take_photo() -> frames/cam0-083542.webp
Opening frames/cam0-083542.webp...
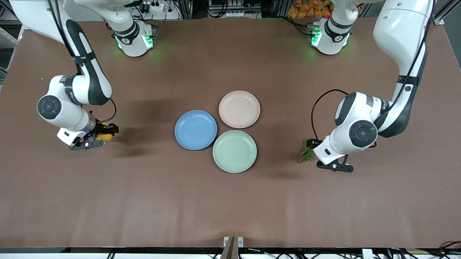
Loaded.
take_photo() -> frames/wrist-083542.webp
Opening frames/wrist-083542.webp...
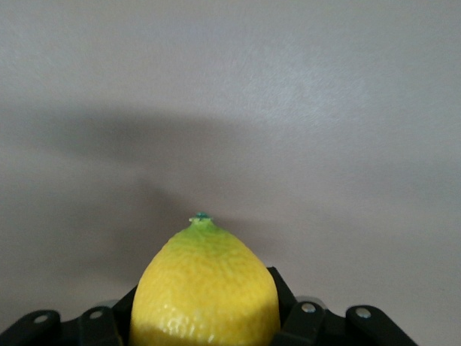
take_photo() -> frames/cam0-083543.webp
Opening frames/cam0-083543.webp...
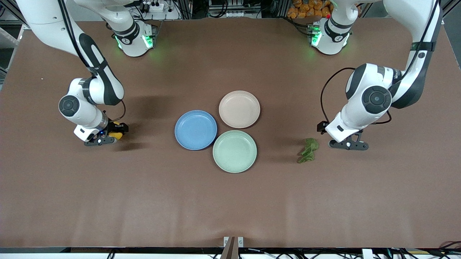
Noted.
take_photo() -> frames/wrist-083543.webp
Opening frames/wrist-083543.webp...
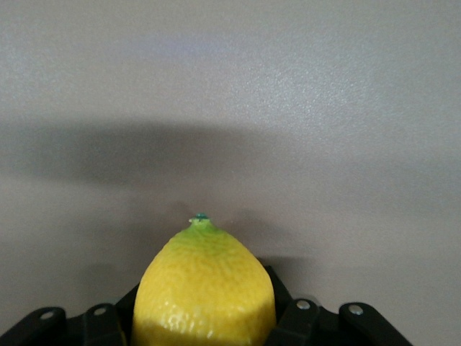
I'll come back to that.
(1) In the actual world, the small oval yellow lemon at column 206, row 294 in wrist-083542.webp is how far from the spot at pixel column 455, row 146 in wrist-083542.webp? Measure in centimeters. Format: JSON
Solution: {"result_cm": 21.8}
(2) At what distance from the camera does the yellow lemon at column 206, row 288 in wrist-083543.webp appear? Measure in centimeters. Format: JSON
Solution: {"result_cm": 9.9}
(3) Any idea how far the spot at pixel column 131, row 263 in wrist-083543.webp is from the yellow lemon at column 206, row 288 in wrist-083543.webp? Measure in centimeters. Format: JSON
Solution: {"result_cm": 6.9}
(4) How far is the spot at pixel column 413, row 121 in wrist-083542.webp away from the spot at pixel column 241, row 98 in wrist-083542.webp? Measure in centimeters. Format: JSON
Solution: {"result_cm": 12.7}
